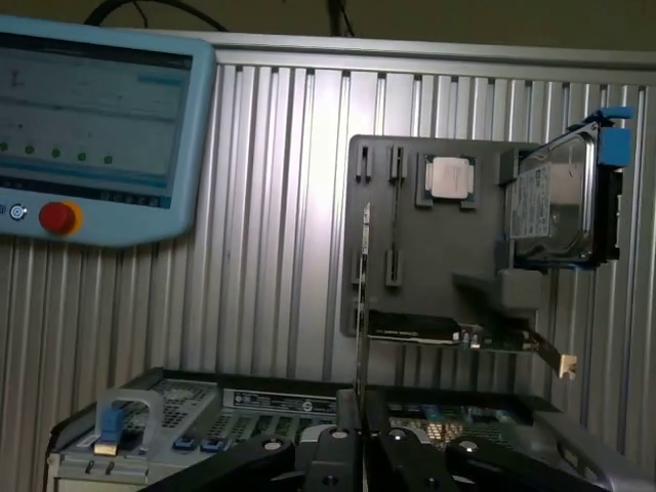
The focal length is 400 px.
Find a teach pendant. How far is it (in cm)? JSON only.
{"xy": [93, 123], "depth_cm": 42.1}
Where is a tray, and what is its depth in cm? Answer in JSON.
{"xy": [410, 267], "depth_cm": 43.1}
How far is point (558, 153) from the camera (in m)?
0.322
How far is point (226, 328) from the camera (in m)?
0.444
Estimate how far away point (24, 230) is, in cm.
41.2
